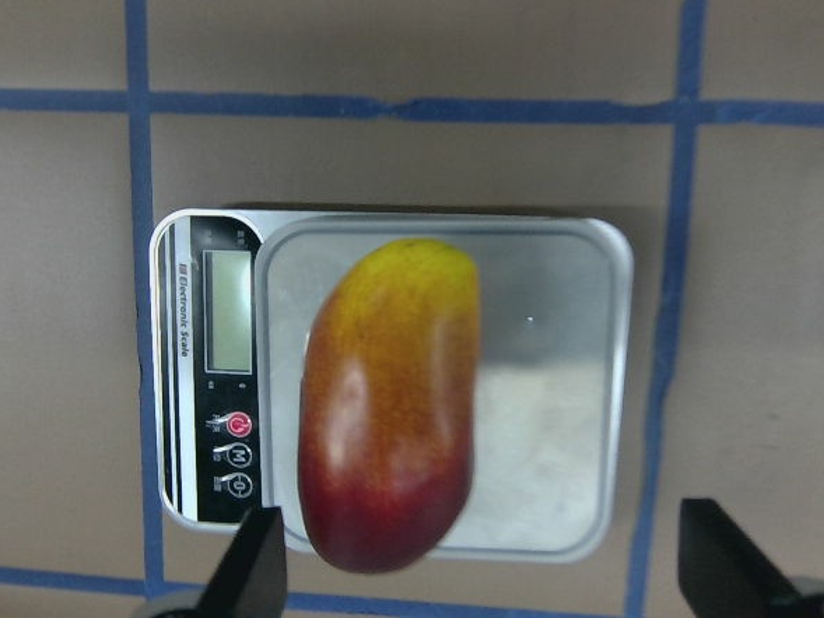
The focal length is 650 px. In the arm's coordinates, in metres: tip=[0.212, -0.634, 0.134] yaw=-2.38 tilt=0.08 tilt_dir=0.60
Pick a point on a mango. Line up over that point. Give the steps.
Mango: at (386, 463)
Spot straight below the gripper: (478, 432)
Error right in the picture ≈ -0.028 m
Error up in the picture ≈ -0.004 m
Picture right, in the arm's axes = (cos(yaw), sin(yaw)) = (cos(-2.38), sin(-2.38)) = (-0.724, -0.690)
Picture up, in the arm's axes = (-sin(yaw), cos(yaw)) = (0.690, -0.724)
Move = error right × picture right + error up × picture up = -0.028 × (-0.724, -0.690) + (-0.004) × (0.690, -0.724) = (0.018, 0.022) m
Target = tip + move = (0.212, -0.634) + (0.018, 0.022) = (0.230, -0.612) m
Distance to move = √(0.018² + 0.022²) = 0.028 m
Lined up to begin with (within 0.02 m)? 0.028 ≥ 0.02, so no
